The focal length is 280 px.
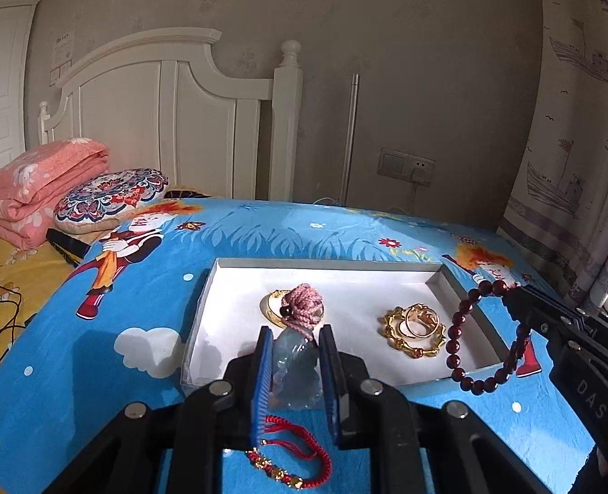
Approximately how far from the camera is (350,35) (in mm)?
672

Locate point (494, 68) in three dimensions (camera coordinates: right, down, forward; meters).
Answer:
(0.594, -0.570, 0.595)

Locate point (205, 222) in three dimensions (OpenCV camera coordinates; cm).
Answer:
(-16.4, -4.3, 45.0)

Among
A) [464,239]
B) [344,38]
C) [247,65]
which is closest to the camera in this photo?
[464,239]

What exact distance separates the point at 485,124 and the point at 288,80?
0.620 metres

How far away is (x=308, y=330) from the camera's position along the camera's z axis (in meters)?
0.120

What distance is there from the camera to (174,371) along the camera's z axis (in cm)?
20.5

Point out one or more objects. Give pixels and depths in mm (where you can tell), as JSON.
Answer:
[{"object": "pink braided cord", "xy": [303, 304]}, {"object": "pale stone pendant", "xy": [295, 371], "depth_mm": 112}]

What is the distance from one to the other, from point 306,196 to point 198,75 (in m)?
0.569

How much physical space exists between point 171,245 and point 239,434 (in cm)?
36.9

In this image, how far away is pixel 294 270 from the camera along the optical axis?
1.062 feet

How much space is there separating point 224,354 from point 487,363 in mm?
263

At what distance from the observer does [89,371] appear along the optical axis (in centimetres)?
18.1

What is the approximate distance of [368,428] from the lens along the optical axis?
2.54 inches

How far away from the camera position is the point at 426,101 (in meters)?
0.714

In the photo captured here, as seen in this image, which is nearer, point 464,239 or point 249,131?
point 464,239

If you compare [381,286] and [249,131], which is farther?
[249,131]

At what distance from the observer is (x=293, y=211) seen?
1.698 feet
